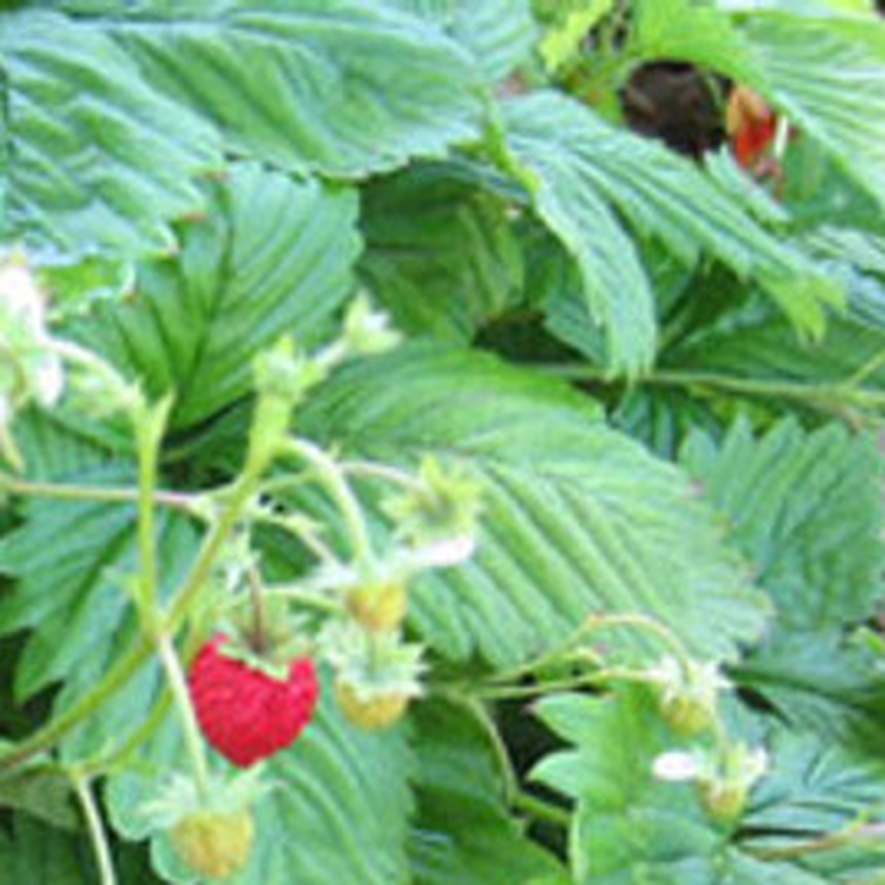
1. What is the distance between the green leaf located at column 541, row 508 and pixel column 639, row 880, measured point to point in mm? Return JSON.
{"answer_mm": 48}
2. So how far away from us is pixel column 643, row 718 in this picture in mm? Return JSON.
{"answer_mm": 336}
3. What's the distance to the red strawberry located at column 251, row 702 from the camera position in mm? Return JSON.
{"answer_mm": 274}
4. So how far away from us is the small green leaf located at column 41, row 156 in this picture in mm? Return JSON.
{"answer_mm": 343}
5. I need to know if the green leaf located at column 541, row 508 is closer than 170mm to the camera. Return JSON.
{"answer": false}
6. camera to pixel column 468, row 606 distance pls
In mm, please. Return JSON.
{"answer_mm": 345}
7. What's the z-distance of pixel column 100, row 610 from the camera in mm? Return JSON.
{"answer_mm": 334}
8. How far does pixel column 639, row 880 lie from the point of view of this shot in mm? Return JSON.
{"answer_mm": 328}
